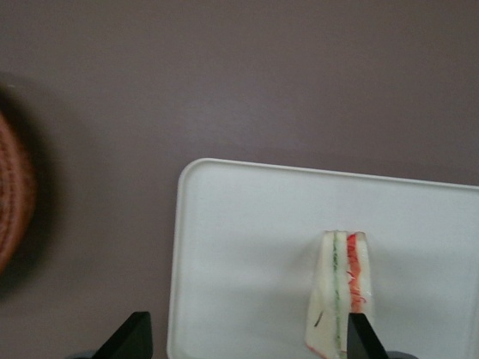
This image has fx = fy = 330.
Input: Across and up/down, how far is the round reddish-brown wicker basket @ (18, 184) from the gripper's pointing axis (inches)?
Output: You'd move 9.8 inches to the left and 1.9 inches up.
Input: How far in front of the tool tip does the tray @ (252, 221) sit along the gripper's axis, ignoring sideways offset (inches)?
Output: 9.2 inches ahead.
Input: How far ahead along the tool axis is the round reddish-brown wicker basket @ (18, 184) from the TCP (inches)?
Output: About 7.3 inches.
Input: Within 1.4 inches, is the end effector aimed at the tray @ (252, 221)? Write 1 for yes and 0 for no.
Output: 1
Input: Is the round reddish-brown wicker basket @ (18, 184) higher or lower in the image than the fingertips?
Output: In the image, the round reddish-brown wicker basket @ (18, 184) appears higher than the fingertips.
